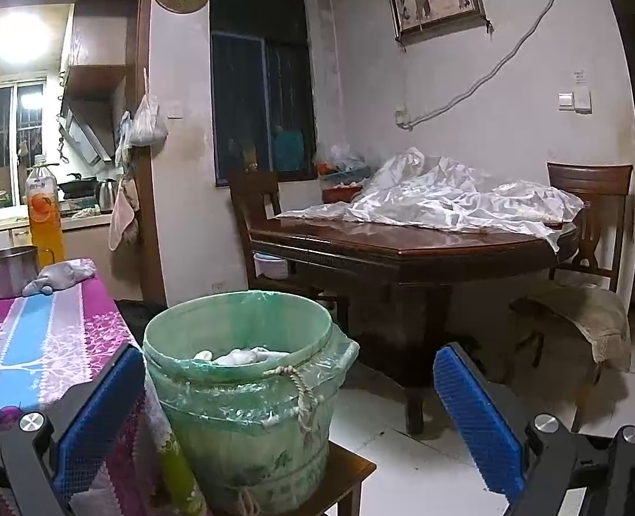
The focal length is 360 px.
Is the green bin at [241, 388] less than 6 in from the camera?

No

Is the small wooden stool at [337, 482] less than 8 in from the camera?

No

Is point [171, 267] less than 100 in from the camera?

Yes

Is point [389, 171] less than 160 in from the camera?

Yes

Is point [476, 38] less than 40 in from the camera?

No

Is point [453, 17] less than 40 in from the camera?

No

